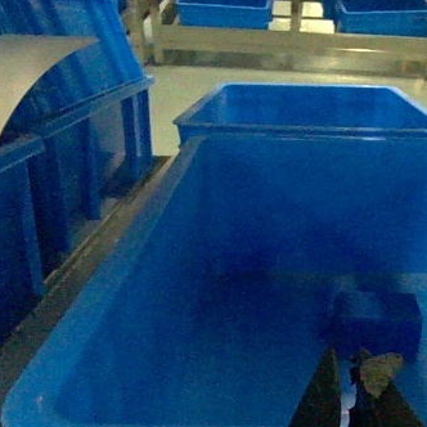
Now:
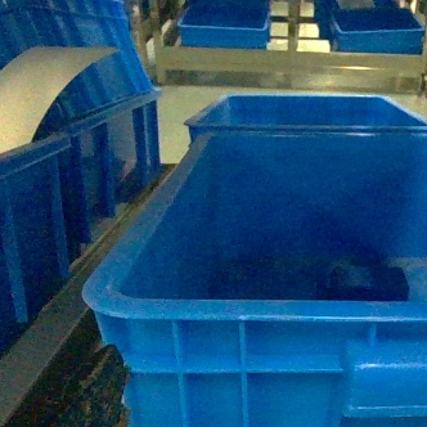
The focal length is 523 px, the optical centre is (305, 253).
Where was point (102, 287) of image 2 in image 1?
[29, 402]
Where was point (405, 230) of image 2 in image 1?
[416, 244]
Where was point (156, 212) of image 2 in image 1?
[125, 256]
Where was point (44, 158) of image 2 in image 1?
[9, 166]
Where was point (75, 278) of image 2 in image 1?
[49, 295]
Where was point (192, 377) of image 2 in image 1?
out of view
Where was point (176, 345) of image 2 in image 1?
out of view
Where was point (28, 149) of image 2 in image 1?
out of view
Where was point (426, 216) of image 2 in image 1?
out of view
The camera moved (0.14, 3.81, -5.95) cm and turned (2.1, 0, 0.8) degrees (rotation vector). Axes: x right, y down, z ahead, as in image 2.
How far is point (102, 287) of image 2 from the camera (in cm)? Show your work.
Same point in image 1: (29, 402)
Lens distortion: small
Corrected for the turn = (29, 402) rotated by (-2.1, 0, -0.8) degrees = (28, 427)
Shift in y = 427 - 287 = 140 px
Pixels from centre = 427 - 253 = 174 px
Depth = (focal length * move down - pixels from centre * move ahead) / shift = (523 * 3.81 - 174 * (-5.95)) / 140 = (1992.63 - (-1035.3)) / 140 = 3027.93 / 140 = 21.6 cm
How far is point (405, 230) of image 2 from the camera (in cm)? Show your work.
Same point in image 1: (416, 244)
Lens distortion: small
Corrected for the turn = (416, 244) rotated by (-2.1, 0, -0.8) degrees = (416, 262)
Shift in y = 262 - 230 = 32 px
Pixels from centre = 262 - 253 = 9 px
Depth = (focal length * move down - pixels from centre * move ahead) / shift = (523 * 3.81 - 9 * (-5.95)) / 32 = (1992.63 - (-53.55)) / 32 = 2046.18 / 32 = 63.9 cm
